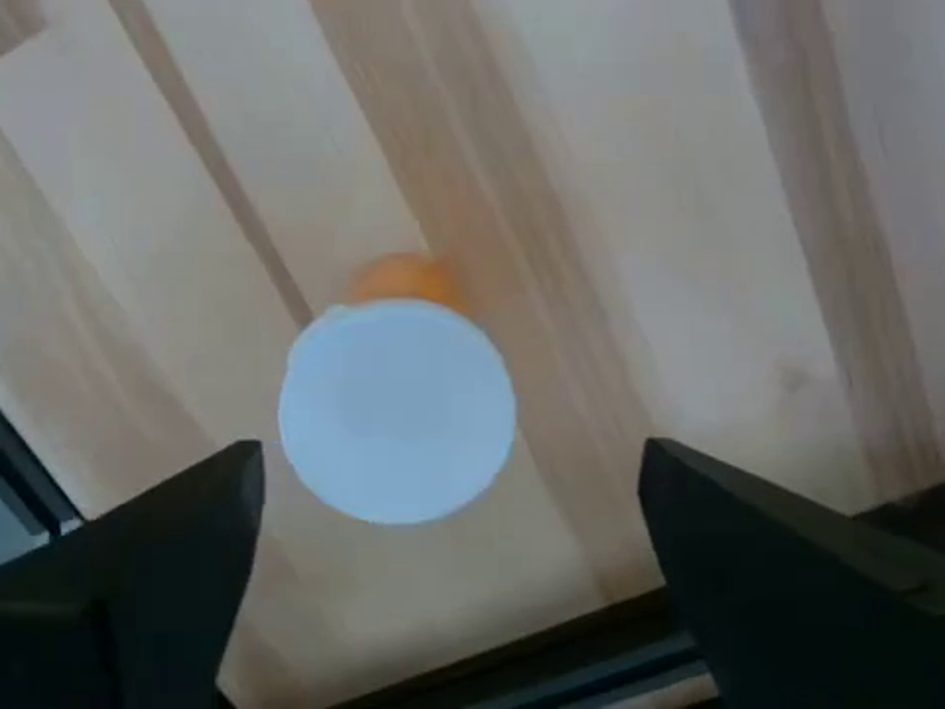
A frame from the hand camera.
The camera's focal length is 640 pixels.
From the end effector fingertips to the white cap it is 1.5 cm.
